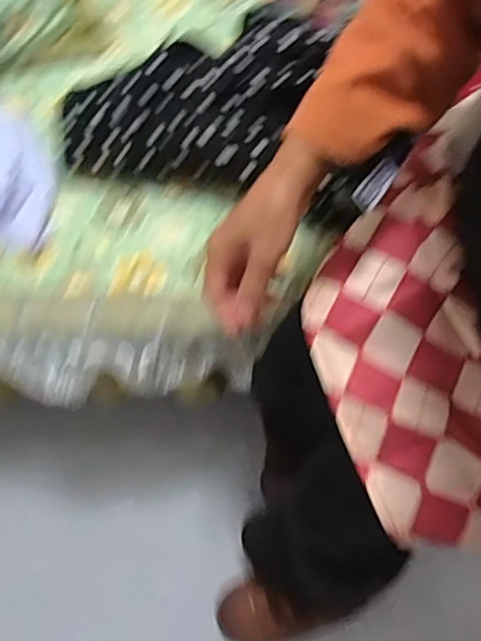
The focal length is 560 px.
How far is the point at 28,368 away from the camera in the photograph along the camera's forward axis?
0.594m

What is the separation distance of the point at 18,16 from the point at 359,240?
19.09 inches

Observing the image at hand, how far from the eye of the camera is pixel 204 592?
38.64 inches

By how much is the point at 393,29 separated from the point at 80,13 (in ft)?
1.581

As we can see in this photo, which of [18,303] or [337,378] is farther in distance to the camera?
[18,303]

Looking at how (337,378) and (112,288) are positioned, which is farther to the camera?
(112,288)

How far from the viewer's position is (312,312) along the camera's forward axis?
1.646ft

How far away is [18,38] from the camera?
650 mm

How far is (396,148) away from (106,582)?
2.829ft

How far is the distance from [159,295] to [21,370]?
164 millimetres

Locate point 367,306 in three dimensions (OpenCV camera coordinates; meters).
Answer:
(0.112, -0.014, 0.488)

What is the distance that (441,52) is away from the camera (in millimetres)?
370

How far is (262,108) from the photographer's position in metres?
0.564

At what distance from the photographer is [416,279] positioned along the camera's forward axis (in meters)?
0.481

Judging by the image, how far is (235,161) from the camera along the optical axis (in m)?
0.564

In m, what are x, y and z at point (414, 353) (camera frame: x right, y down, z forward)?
(0.151, 0.027, 0.485)

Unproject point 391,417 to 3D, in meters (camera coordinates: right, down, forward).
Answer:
(0.123, 0.077, 0.458)

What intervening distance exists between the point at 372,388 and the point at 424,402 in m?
0.044

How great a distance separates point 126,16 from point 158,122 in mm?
263

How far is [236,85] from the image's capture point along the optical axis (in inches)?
22.57
